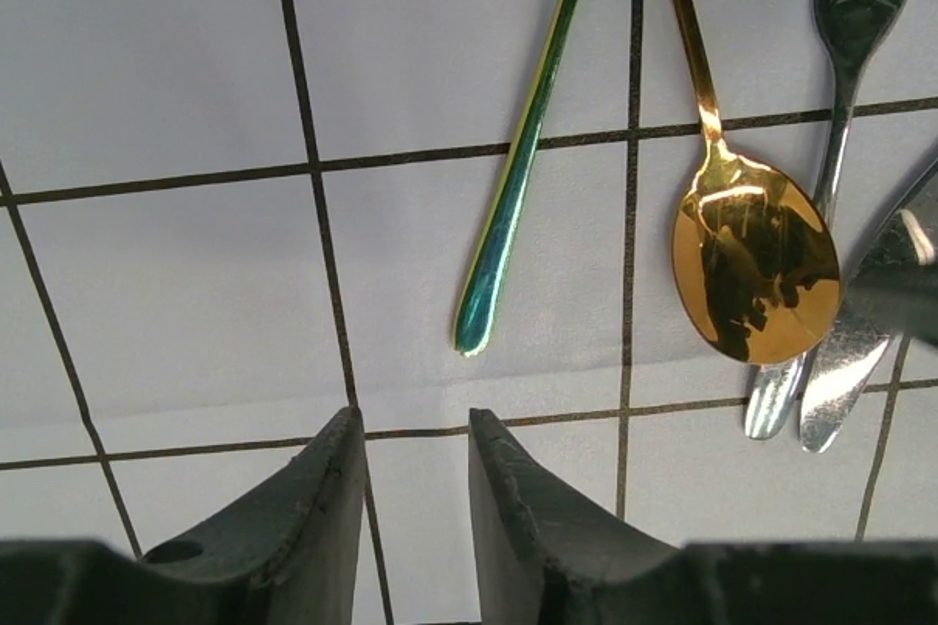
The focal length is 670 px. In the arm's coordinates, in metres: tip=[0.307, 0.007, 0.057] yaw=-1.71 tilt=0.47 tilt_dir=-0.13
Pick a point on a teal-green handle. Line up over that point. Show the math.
Teal-green handle: at (475, 315)
Where the gripper would land: (417, 338)
Offset right in the image ≈ 0.016 m
Offset up in the image ≈ 0.008 m
Image right, in the arm's axes = (cos(yaw), sin(yaw)) = (cos(-1.71), sin(-1.71)) = (-0.139, -0.990)
Image up, in the arm's axes = (-sin(yaw), cos(yaw)) = (0.990, -0.139)
Move = offset right * image right + offset up * image up = 0.016 * (-0.139, -0.990) + 0.008 * (0.990, -0.139) = (0.006, -0.017) m
Goal = tip + move = (0.307, 0.007) + (0.006, -0.017) = (0.313, -0.010) m
Distance to move = sqrt(0.006^2 + (-0.017)^2) = 0.018 m
Lined up already (within 0.02 m)? 0.018 < 0.02, so yes
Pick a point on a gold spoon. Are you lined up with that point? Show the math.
Gold spoon: at (754, 245)
Where the gripper would land: (417, 338)
Offset right in the image ≈ 0.084 m
Offset up in the image ≈ 0.033 m
Image right, in the arm's axes = (cos(yaw), sin(yaw)) = (cos(-1.71), sin(-1.71)) = (-0.139, -0.990)
Image up, in the arm's axes = (-sin(yaw), cos(yaw)) = (0.990, -0.139)
Move = offset right * image right + offset up * image up = 0.084 * (-0.139, -0.990) + 0.033 * (0.990, -0.139) = (0.021, -0.088) m
Goal = tip + move = (0.307, 0.007) + (0.021, -0.088) = (0.328, -0.081) m
Distance to move = sqrt(0.021^2 + (-0.088)^2) = 0.090 m
Lined up (within 0.02 m)? 0.090 >= 0.02, so no
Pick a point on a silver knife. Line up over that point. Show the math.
Silver knife: at (927, 219)
Where the gripper would land: (417, 338)
Offset right in the image ≈ 0.136 m
Offset up in the image ≈ 0.035 m
Image right, in the arm's axes = (cos(yaw), sin(yaw)) = (cos(-1.71), sin(-1.71)) = (-0.139, -0.990)
Image up, in the arm's axes = (-sin(yaw), cos(yaw)) = (0.990, -0.139)
Move = offset right * image right + offset up * image up = 0.136 * (-0.139, -0.990) + 0.035 * (0.990, -0.139) = (0.016, -0.140) m
Goal = tip + move = (0.307, 0.007) + (0.016, -0.140) = (0.323, -0.133) m
Distance to move = sqrt(0.016^2 + (-0.140)^2) = 0.141 m
Lined up already (within 0.02 m)? 0.141 >= 0.02, so no
